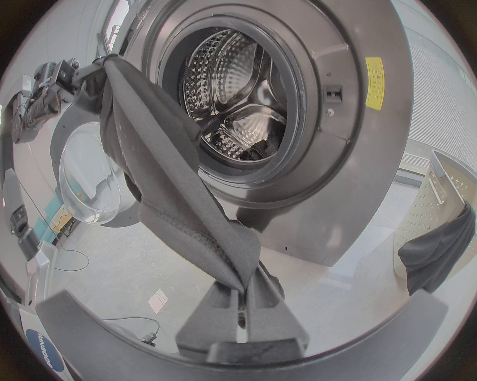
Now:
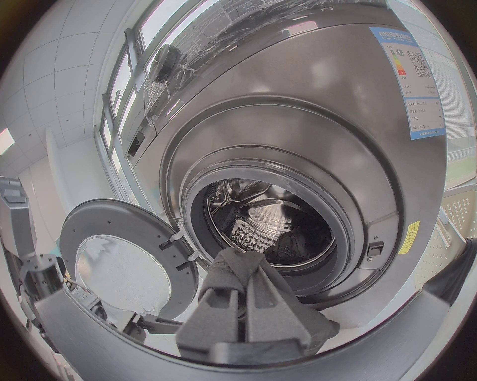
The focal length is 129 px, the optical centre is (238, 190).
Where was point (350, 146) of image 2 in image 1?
out of view
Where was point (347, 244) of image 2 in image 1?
[294, 78]
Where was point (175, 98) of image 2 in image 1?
out of view
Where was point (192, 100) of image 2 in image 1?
out of view
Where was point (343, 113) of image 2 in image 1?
out of view
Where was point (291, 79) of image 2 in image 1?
out of view
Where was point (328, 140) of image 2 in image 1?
out of view
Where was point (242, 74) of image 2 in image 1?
out of view
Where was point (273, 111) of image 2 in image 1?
out of view
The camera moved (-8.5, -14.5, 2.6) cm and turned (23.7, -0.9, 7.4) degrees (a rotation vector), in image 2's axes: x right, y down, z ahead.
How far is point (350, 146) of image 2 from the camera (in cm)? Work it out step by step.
Same point in image 1: out of view, so can't triangulate
Depth ≈ 8.6 cm
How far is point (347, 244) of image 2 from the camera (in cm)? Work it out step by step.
Same point in image 1: (294, 78)
Lens distortion: too large to triangulate
Depth ≈ 12.4 cm
